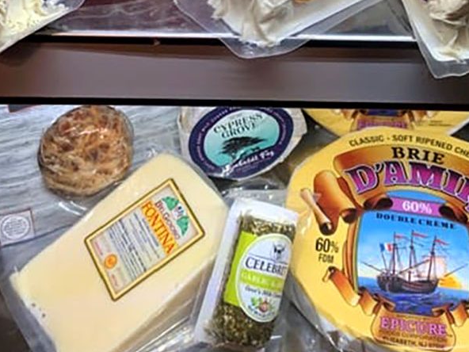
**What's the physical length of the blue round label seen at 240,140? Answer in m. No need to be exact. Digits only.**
0.1

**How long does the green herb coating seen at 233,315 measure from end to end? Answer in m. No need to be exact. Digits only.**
0.1

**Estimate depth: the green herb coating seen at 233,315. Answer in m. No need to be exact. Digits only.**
1.2

